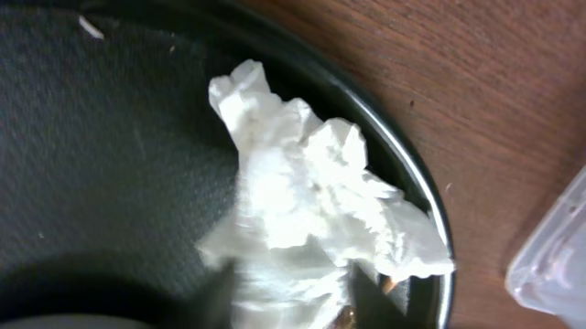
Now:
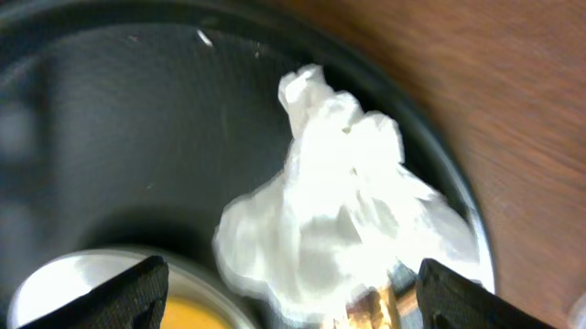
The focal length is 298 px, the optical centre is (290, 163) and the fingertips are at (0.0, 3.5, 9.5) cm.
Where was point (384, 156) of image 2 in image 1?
[351, 165]
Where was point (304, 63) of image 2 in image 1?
[237, 58]
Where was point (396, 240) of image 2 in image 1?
[369, 251]
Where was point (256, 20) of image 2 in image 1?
[165, 1]
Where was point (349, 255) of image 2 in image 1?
[324, 286]
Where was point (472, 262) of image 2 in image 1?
[443, 256]
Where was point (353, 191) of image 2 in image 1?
[318, 208]
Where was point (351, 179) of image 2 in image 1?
[314, 196]
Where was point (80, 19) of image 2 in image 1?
out of view
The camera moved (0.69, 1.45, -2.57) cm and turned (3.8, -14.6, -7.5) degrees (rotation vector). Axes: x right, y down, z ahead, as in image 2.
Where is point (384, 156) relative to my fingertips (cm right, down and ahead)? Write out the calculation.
Same point in image 1: (351, 165)
Lens distortion: small
Corrected for the turn = (351, 165) rotated by (-3.8, 14.6, 7.5) degrees = (434, 200)
Disparity in x = 434 - 384 = 50 px
Pixels from centre = 434 - 290 = 144 px
Depth = (focal length * move right - pixels from centre * move ahead) / disparity = (298 * 0.69 - 144 * (-2.57)) / 50 = (205.62 - (-370.08)) / 50 = 575.7 / 50 = 11.5 cm
Right of the camera = (x - centre x) * depth / focal length = (384 - 290) * 11.5 / 298 = 3.6 cm
Down from the camera = (y - centre y) * depth / focal length = (156 - 163) * 11.5 / 298 = -0.3 cm
From the fingertips = (right, down, depth) - fingertips = (3.6, -0.3, 11.5) - (0.0, 3.5, 9.5) = (3.6, -3.8, 2.0) cm
If I closed now, would that point be between the fingertips? no
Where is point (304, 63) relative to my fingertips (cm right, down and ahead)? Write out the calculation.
Same point in image 1: (237, 58)
Lens distortion: small
Corrected for the turn = (237, 58) rotated by (-3.8, 14.6, 7.5) degrees = (326, 79)
Disparity in x = 326 - 304 = 22 px
Pixels from centre = 326 - 290 = 36 px
Depth = (focal length * move right - pixels from centre * move ahead) / disparity = (298 * 0.69 - 36 * (-2.57)) / 22 = (205.62 - (-92.52)) / 22 = 298.14 / 22 = 13.6 cm
Right of the camera = (x - centre x) * depth / focal length = (304 - 290) * 13.6 / 298 = 0.6 cm
Down from the camera = (y - centre y) * depth / focal length = (63 - 163) * 13.6 / 298 = -4.6 cm
From the fingertips = (right, down, depth) - fingertips = (0.6, -4.6, 13.6) - (0.0, 3.5, 9.5) = (0.6, -8.1, 4.1) cm
If I closed now, would that point be between the fingertips? no
